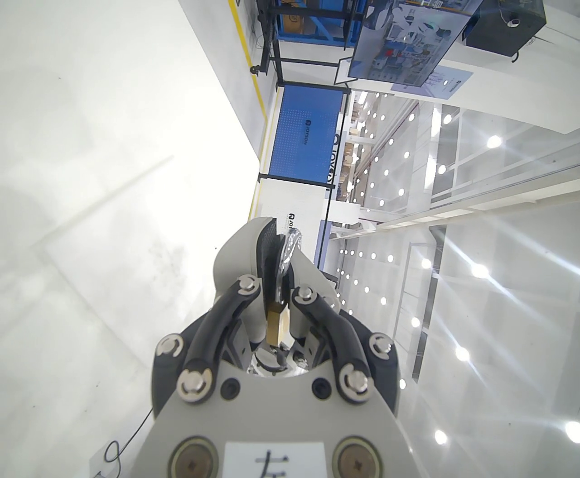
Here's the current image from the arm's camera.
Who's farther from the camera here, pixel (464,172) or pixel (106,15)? pixel (464,172)
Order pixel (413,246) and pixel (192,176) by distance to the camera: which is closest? pixel (192,176)
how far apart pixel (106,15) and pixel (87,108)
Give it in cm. 8.4
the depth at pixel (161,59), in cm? 24.1
